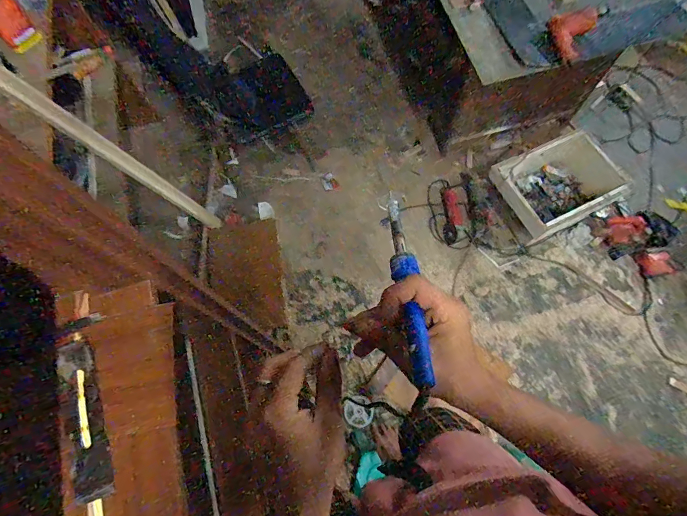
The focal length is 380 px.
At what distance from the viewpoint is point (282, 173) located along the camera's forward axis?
195.0 centimetres

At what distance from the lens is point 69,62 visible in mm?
1435

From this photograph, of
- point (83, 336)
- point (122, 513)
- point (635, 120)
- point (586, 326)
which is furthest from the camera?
point (635, 120)

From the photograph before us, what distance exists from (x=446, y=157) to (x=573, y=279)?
80.6 cm

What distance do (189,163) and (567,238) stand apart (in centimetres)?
180.5

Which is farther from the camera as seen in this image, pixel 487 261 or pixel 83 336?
pixel 487 261

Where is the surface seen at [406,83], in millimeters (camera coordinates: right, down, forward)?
(315, -872, 1897)

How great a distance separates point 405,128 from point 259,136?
0.74 metres

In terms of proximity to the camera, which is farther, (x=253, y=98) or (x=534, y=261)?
(x=253, y=98)

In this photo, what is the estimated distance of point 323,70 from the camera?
6.117ft

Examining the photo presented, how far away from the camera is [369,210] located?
74.76 inches

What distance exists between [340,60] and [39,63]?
1.21 metres

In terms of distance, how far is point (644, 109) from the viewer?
1.82 metres

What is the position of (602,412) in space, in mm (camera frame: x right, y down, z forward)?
(1031, 615, 1514)

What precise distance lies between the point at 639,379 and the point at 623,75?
140.0cm

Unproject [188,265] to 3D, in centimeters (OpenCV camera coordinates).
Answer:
(-71.1, 3.6, 174.8)

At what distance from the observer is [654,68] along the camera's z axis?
1792 millimetres

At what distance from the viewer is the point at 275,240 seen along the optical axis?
1.88 metres

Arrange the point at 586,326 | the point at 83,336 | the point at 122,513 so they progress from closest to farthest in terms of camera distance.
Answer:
the point at 122,513 → the point at 83,336 → the point at 586,326

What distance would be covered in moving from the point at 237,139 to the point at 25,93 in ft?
3.15

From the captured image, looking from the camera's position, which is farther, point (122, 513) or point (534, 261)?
point (534, 261)

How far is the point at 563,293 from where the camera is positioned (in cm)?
167.2

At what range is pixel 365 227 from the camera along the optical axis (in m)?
1.89
